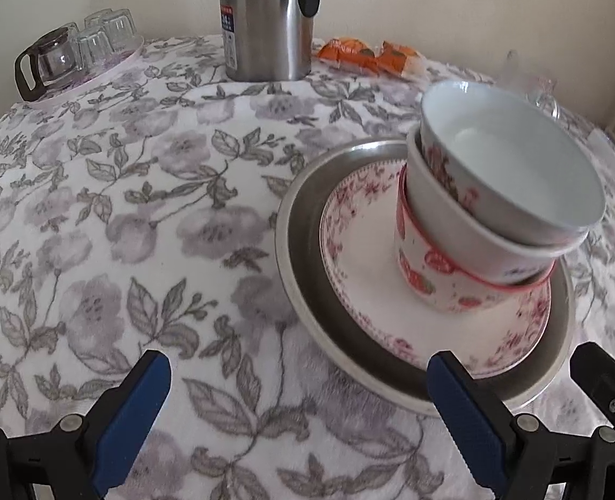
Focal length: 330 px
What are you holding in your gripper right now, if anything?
Nothing, it's empty
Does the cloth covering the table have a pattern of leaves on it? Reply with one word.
Yes
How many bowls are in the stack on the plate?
Three bowls
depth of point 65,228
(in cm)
Point 65,228 sits about 26.4cm away.
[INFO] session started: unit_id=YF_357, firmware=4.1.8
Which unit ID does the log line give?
The unit ID in the log line is YF_357.
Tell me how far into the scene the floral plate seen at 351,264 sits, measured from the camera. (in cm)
22.5cm, roughly.
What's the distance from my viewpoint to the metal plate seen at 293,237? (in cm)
The camera is 20.0cm from the metal plate seen at 293,237.
